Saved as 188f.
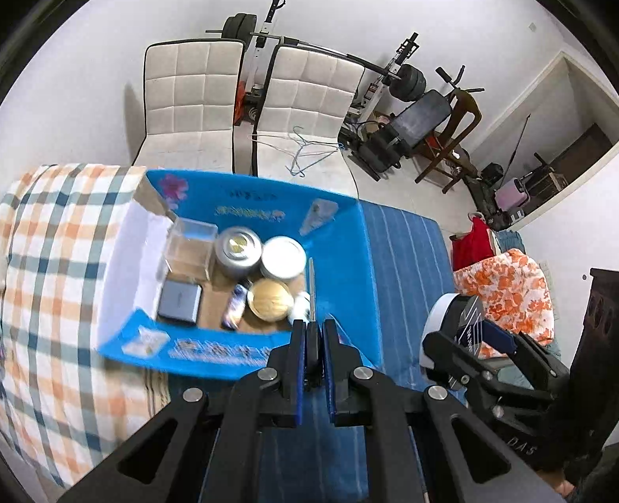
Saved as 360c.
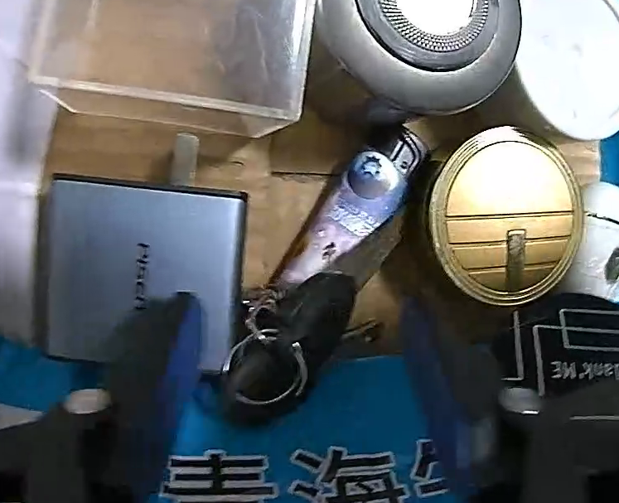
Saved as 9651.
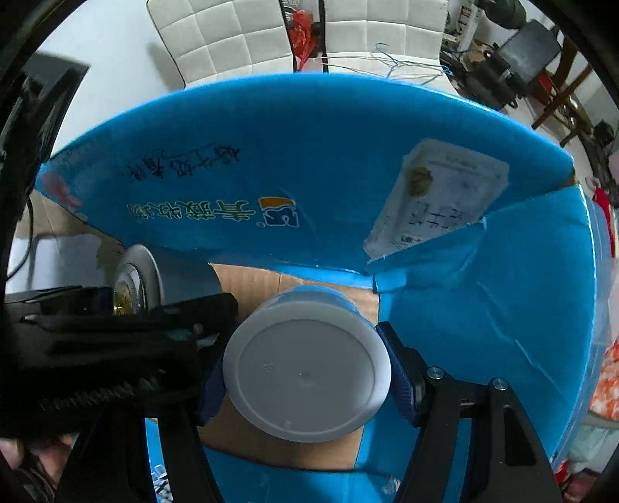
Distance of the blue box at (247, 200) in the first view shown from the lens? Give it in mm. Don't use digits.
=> three hundred thirty-nine millimetres
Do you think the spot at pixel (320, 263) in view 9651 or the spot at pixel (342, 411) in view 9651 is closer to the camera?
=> the spot at pixel (342, 411) in view 9651
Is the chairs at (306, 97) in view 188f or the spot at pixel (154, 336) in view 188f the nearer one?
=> the spot at pixel (154, 336) in view 188f
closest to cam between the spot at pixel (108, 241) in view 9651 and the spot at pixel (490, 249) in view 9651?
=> the spot at pixel (490, 249) in view 9651
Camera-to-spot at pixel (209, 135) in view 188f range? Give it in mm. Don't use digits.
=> eight hundred seventy-two millimetres
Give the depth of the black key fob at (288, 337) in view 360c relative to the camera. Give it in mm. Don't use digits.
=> one hundred forty-two millimetres
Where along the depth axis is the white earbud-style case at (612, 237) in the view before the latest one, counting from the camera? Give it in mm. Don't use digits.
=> one hundred seventy-six millimetres
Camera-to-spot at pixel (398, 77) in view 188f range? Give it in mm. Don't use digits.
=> one thousand three hundred sixty-six millimetres
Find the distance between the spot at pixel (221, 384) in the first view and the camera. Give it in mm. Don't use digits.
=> two hundred eighty-six millimetres
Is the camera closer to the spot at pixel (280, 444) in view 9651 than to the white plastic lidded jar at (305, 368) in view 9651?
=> no
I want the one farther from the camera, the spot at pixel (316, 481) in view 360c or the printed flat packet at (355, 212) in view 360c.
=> the printed flat packet at (355, 212) in view 360c
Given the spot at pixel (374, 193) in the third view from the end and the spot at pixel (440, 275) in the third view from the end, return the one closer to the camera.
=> the spot at pixel (440, 275) in the third view from the end
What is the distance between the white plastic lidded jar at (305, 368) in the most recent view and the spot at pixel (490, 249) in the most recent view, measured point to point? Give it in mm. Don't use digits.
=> eighty-four millimetres
